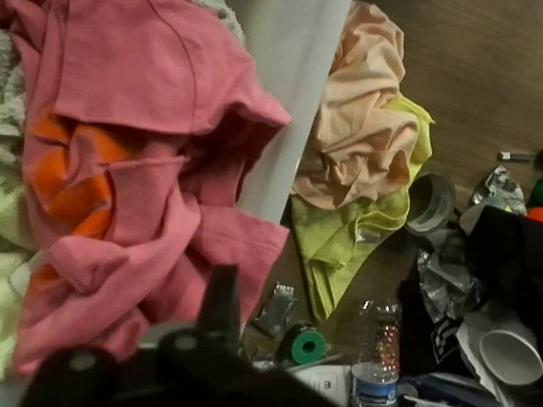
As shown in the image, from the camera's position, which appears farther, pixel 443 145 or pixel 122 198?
pixel 443 145

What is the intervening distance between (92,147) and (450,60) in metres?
0.568

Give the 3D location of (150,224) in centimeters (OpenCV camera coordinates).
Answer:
(-6.6, 1.2, 31.8)

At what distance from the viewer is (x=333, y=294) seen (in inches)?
30.40

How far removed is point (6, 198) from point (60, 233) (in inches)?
1.53

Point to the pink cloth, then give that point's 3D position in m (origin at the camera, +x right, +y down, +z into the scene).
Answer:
(129, 70), at (-0.081, -0.075, 0.330)

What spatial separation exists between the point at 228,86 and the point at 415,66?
1.566 ft

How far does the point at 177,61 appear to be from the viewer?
33.1cm

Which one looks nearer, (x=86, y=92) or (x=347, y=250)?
(x=86, y=92)

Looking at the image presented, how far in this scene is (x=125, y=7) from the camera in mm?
334

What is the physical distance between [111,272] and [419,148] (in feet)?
1.645

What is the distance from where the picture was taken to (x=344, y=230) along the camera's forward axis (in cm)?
74.4

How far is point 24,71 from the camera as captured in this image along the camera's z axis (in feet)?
1.092

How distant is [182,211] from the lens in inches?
12.62

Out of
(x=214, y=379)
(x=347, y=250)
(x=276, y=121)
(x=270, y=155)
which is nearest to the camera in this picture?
(x=214, y=379)

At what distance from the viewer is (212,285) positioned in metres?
0.142

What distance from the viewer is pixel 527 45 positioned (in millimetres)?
787

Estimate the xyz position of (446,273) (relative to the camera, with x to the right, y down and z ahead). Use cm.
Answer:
(24.5, 9.8, 79.8)
